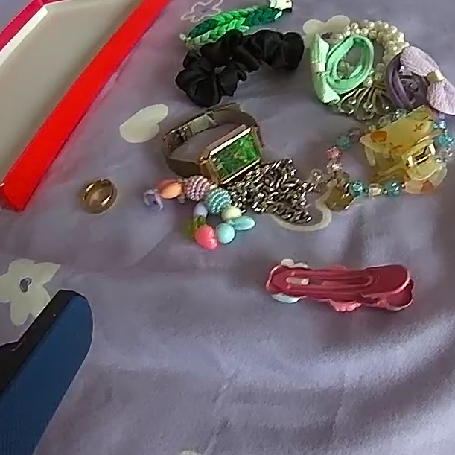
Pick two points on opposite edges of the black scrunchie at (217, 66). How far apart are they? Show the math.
Physical size ≈ 9.0 cm
Opposite edges: (179, 87), (299, 34)
Size in the image = √((299 − 179)² + (87 − 34)²) = 131 px
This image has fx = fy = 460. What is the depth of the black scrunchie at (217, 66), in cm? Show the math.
Depth = focal length × physical size ÷ size in the image = 460 × 9.0 ÷ 131 = 31.6 cm
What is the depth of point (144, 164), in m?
0.278
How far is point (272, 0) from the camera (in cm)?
35.6
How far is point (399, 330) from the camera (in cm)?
16.0
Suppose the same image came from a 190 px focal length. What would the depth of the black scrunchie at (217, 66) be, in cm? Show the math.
Depth = focal length × physical size ÷ size in the image = 190 × 9.0 ÷ 131 = 13.1 cm
